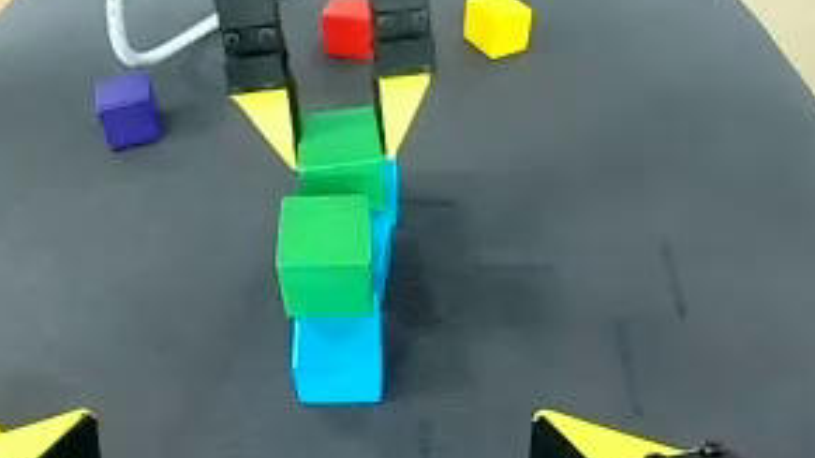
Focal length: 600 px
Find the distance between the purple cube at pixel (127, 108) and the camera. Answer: about 30.0 cm
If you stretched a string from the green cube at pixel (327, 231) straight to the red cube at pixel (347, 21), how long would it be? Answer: about 19.7 cm
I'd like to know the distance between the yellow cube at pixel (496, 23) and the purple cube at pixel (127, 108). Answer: about 22.1 cm
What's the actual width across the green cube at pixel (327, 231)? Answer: about 3.0 cm
